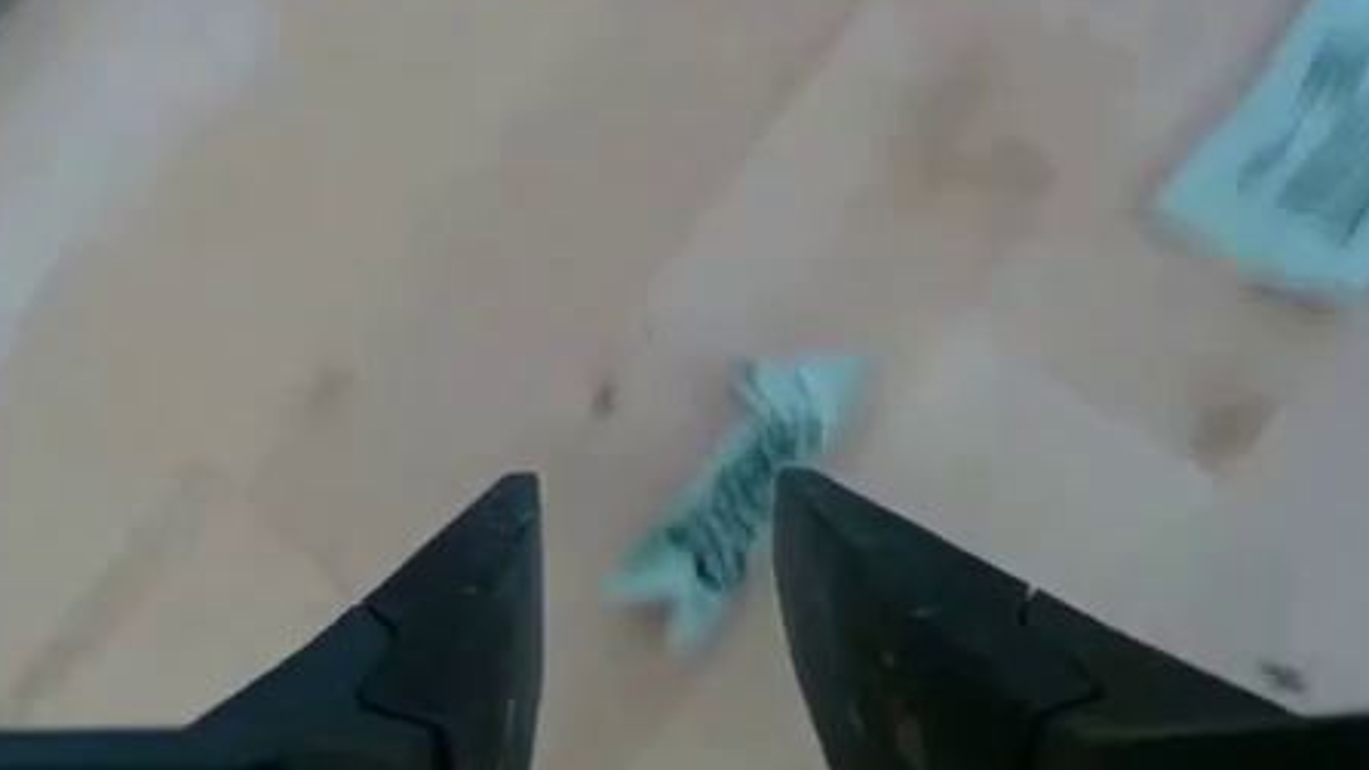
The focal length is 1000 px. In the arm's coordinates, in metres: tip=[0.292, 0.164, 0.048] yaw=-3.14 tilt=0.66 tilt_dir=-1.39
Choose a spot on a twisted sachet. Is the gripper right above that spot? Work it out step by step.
Twisted sachet: at (732, 489)
Where the gripper would land: (666, 542)
Gap right in the image ≈ 0.010 m
Gap up in the image ≈ 0.008 m
Image right, in the arm's axes = (cos(yaw), sin(yaw)) = (cos(-3.14), sin(-3.14)) = (-1.000, -0.002)
Image up, in the arm's axes = (-sin(yaw), cos(yaw)) = (0.002, -1.000)
Move = gap right × image right + gap up × image up = 0.010 × (-1.000, -0.002) + 0.008 × (0.002, -1.000) = (-0.010, -0.008) m
Goal = tip + move = (0.292, 0.164) + (-0.010, -0.008) = (0.282, 0.156) m
Length of the move = √((-0.010)² + (-0.008)²) = 0.013 m
Lined up (within 0.02 m)? 0.013 < 0.02, so yes
